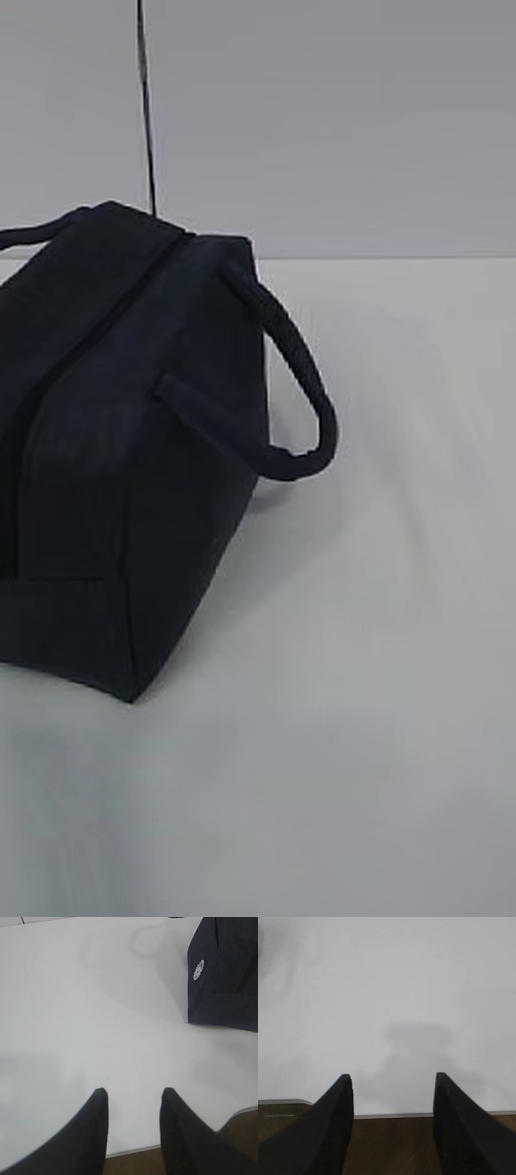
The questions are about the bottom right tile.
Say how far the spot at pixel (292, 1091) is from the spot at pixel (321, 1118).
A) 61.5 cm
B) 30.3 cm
B)
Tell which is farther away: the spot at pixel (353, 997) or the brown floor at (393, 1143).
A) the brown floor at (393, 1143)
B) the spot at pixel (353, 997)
A)
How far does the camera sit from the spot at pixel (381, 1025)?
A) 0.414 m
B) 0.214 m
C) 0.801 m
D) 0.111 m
A)
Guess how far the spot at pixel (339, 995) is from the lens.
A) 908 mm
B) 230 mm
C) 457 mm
C)
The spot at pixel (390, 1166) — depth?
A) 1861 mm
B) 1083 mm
B)
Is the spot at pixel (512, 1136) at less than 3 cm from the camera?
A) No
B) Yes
A)
